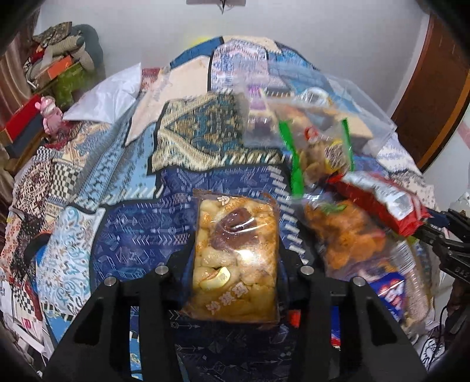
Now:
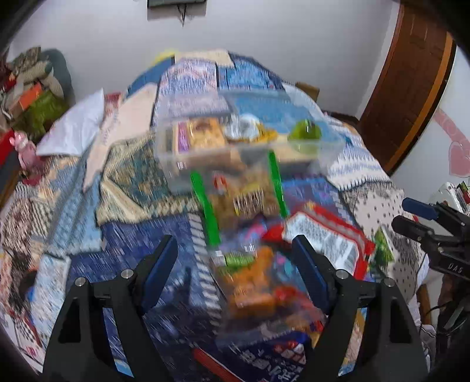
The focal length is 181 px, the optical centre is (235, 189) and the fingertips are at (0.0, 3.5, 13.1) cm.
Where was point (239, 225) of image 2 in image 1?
[320, 180]
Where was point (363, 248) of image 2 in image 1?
[419, 209]
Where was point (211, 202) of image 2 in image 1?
[299, 152]
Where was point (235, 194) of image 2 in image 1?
[327, 145]
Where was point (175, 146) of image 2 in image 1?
[248, 104]
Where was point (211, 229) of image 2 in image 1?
[296, 180]
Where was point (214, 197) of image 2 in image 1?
[302, 148]
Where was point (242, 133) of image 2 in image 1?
[313, 103]
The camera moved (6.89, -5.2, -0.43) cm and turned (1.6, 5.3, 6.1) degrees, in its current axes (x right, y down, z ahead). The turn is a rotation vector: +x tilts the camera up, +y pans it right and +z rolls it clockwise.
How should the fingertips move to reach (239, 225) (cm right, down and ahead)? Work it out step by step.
Match in image 1: (320, 180)
Lens distortion: too large to triangulate
Estimated depth ≈ 20.2 cm
Right of the camera = (x - centre x) · depth / focal length = (239 - 235) · 20.2 / 181 = 0.4 cm
Down from the camera = (y - centre y) · depth / focal length = (225 - 189) · 20.2 / 181 = 4.0 cm
Offset = (right, down, depth) - fingertips = (0.4, 4.0, 20.2) - (0.0, 3.5, 13.1) = (0.4, 0.5, 7.1) cm
Between the fingers? no
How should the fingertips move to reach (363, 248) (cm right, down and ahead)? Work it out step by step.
Match in image 1: (419, 209)
Lens distortion: too large to triangulate
Estimated depth ≈ 15.2 cm
Right of the camera ≈ 13.8 cm
Down from the camera ≈ 6.3 cm
Offset = (right, down, depth) - fingertips = (13.8, 6.3, 15.2) - (0.0, 3.5, 13.1) = (13.8, 2.8, 2.1) cm
Between the fingers? no
